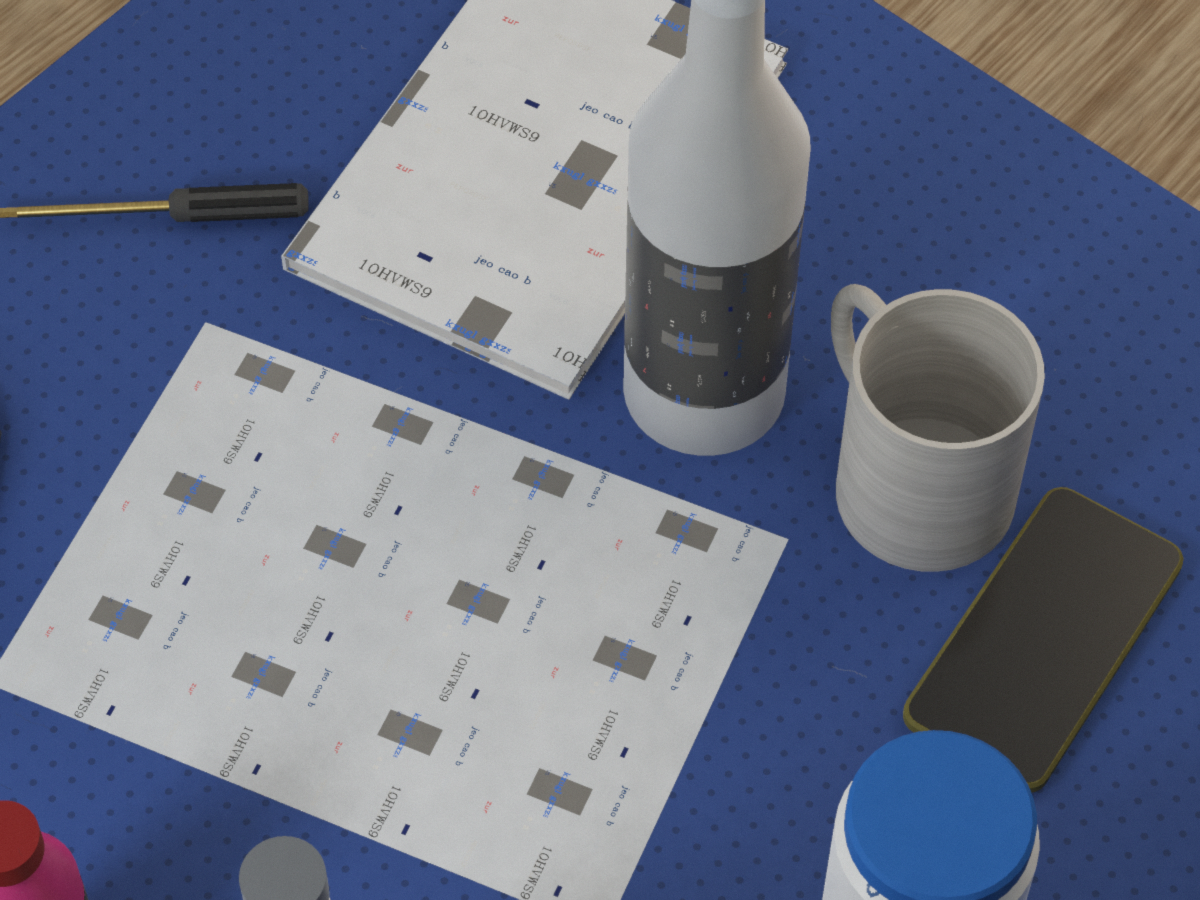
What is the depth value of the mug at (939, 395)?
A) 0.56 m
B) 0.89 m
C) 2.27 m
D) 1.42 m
D
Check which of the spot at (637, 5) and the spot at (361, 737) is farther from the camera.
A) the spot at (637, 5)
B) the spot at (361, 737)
A
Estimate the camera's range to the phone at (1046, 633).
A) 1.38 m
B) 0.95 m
A
